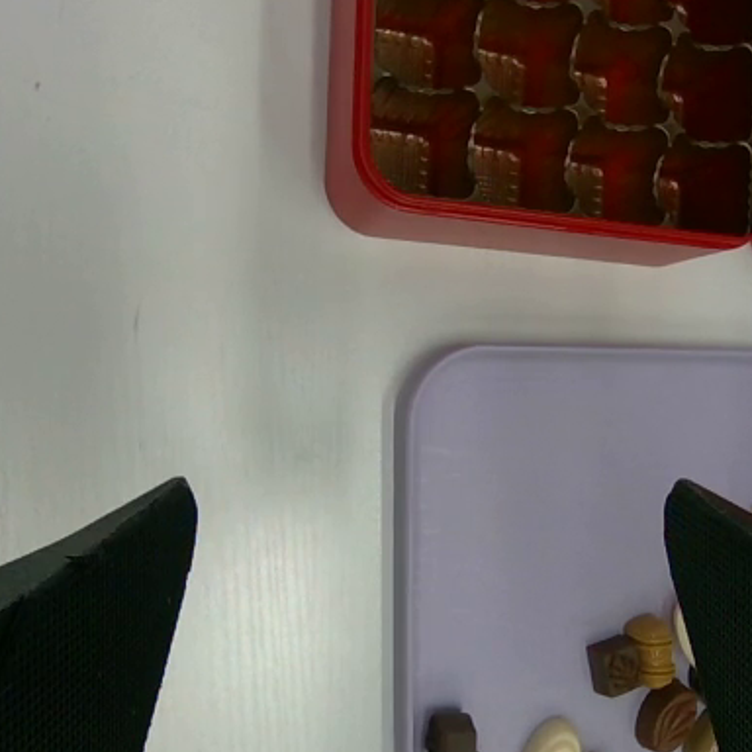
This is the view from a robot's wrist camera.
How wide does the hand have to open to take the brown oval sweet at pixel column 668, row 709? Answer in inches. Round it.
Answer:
Around 1in, I'd say.
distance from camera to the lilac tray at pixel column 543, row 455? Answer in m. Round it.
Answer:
Close to 0.36m.
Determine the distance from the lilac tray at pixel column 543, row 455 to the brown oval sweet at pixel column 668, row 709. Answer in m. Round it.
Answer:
Straight line: 0.14m.
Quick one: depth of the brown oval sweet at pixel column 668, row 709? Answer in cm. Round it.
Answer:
37cm from the camera.
